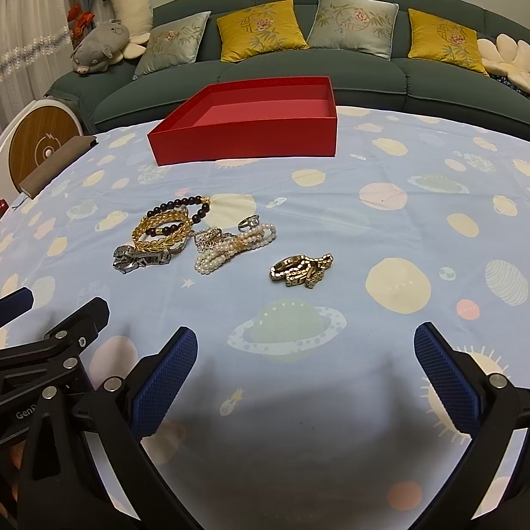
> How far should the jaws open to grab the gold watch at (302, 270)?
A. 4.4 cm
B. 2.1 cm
B
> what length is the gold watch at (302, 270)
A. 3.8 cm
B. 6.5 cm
A
